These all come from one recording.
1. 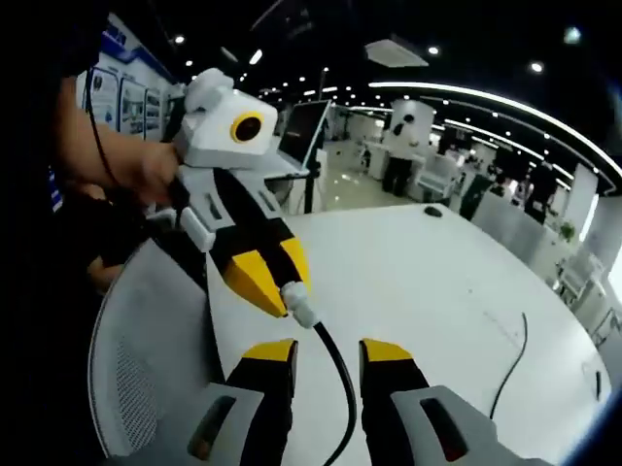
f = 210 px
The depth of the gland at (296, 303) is 130 mm.
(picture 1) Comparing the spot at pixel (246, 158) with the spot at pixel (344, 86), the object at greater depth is the spot at pixel (344, 86).
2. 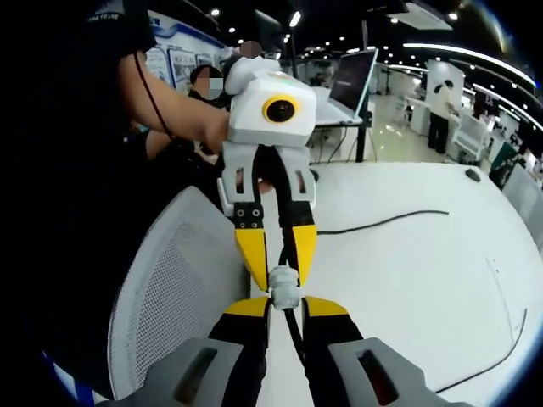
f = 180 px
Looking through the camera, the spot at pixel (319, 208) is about 409 mm away.
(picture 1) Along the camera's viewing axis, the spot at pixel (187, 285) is 315 mm out.
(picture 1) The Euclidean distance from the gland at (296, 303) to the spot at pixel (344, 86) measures 6543 mm.
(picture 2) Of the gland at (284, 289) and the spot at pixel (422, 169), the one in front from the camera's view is the gland at (284, 289).
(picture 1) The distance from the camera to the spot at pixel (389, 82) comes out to 3857 mm.
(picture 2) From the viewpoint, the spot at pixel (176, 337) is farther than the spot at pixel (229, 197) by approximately 31 mm.
